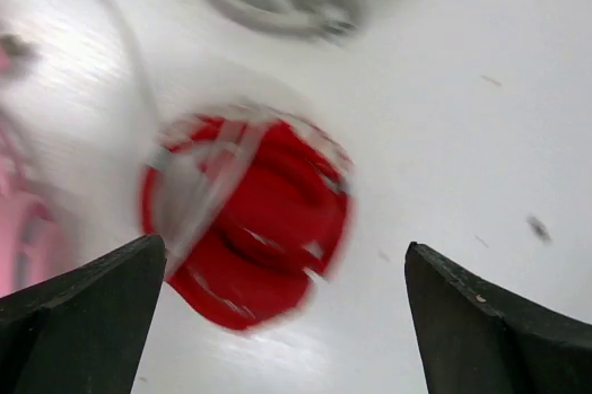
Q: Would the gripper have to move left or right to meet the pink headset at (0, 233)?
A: left
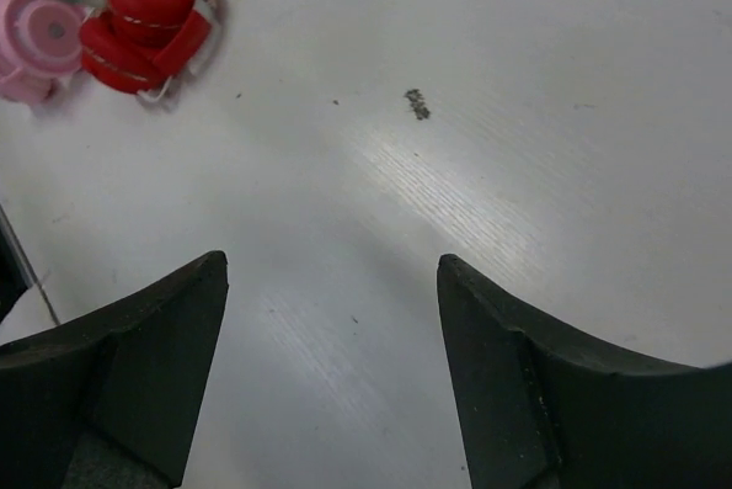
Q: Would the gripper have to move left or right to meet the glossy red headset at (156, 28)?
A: left
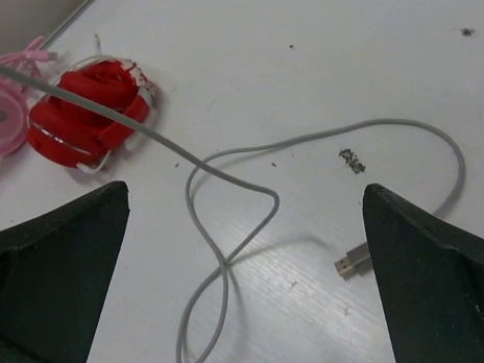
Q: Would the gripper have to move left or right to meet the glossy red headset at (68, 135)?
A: left
